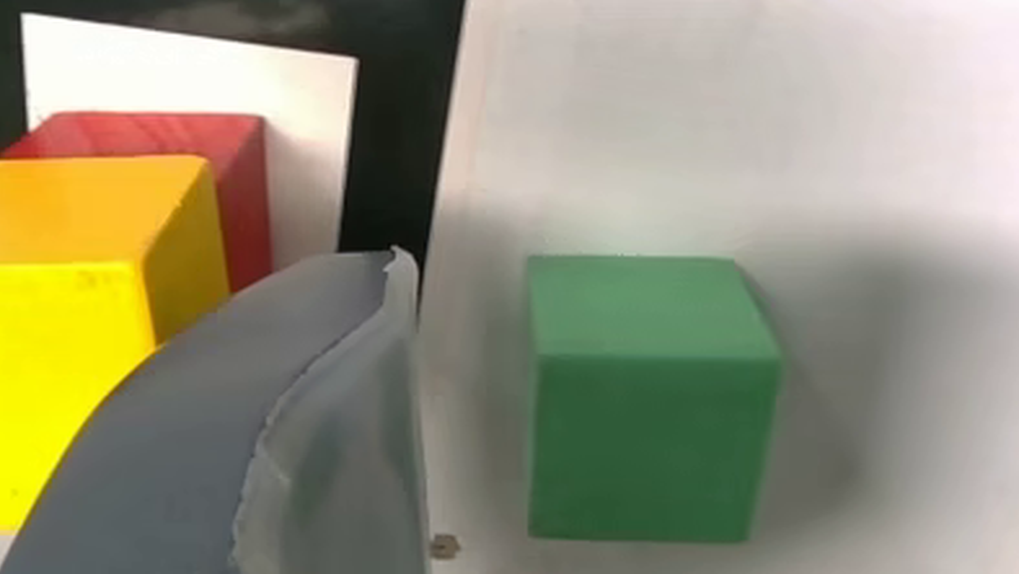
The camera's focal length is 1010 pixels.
[request] To grasp the green cube, what opening width is needed (centimeters)?
[reply] For the green cube, the width is 3.9 cm.
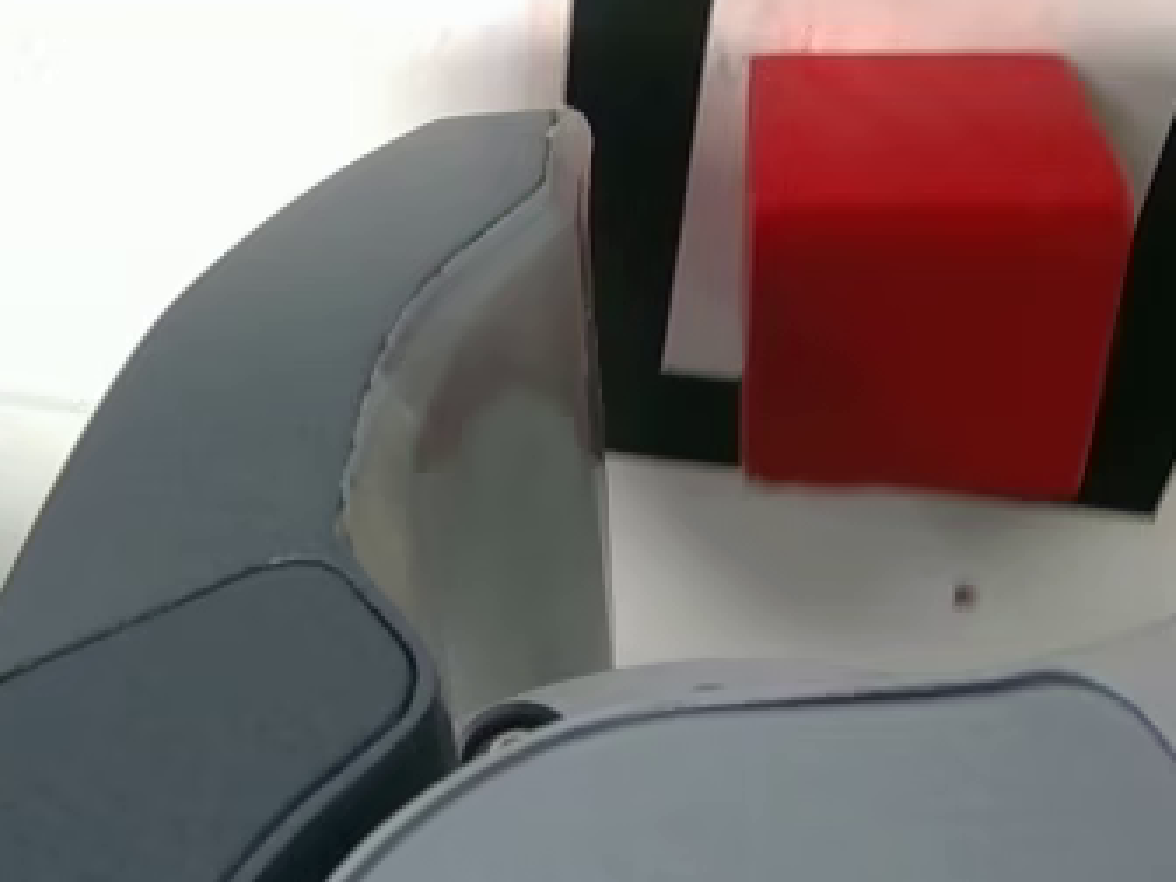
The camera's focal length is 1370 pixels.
[request] To grasp the red cube, what opening width is needed (centimeters)?
[reply] For the red cube, the width is 4.0 cm.
